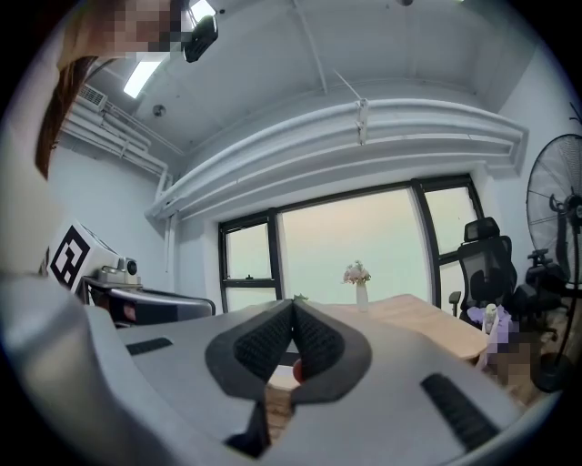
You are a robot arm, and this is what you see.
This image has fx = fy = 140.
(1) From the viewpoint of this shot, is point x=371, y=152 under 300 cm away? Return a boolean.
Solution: true
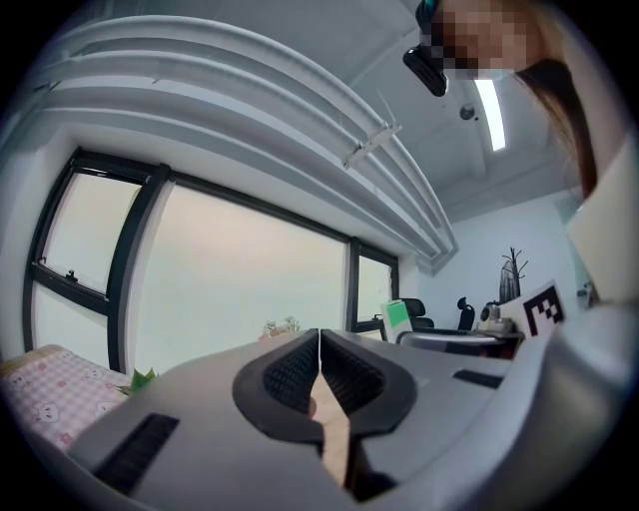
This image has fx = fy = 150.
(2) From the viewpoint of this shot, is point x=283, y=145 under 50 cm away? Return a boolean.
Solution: false
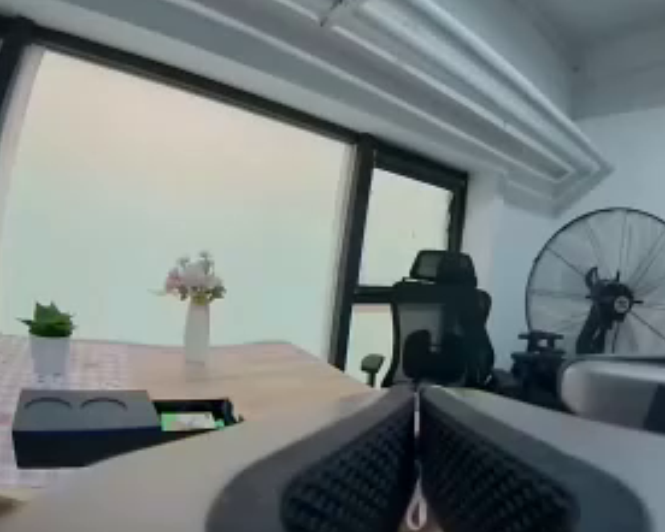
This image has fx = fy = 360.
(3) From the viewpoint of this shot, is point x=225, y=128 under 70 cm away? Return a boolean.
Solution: false
